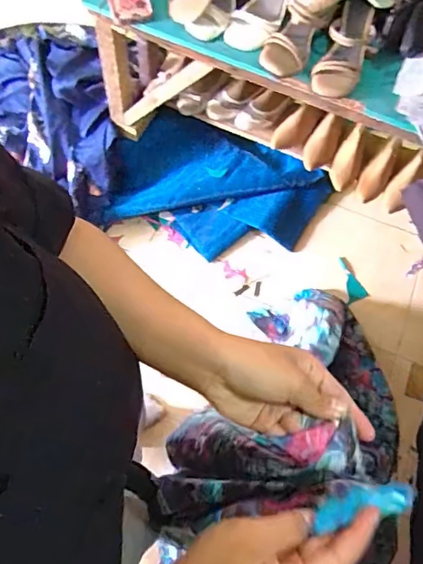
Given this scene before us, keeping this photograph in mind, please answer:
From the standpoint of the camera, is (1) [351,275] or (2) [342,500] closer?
(2) [342,500]

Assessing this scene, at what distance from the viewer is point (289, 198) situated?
145.5 cm

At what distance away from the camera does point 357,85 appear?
871 millimetres

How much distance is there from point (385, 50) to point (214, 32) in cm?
34.1

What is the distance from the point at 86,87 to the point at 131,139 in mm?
187

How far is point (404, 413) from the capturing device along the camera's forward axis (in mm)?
1295

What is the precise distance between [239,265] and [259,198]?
0.730 ft

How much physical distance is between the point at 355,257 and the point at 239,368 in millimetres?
1194

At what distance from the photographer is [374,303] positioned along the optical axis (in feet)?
5.11

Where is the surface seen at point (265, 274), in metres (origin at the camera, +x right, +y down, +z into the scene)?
(0.167, -0.023, 1.433)

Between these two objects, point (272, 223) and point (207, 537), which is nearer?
point (207, 537)

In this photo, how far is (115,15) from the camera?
958 millimetres

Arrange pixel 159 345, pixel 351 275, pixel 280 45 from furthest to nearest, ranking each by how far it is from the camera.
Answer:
pixel 351 275, pixel 280 45, pixel 159 345

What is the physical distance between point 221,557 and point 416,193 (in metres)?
0.94

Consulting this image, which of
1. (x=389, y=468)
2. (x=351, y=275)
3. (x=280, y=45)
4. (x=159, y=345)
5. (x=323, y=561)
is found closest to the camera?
(x=323, y=561)

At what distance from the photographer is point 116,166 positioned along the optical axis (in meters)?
1.47

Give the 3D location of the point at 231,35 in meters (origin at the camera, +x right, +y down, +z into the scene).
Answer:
(0.041, -0.496, 0.944)

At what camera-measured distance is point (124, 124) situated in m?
1.34

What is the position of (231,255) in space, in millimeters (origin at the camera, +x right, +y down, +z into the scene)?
(63, -84, 1450)

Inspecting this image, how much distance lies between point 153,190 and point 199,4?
1.986 ft

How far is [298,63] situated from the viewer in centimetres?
89.1

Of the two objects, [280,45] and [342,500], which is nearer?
[342,500]

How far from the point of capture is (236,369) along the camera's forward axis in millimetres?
325
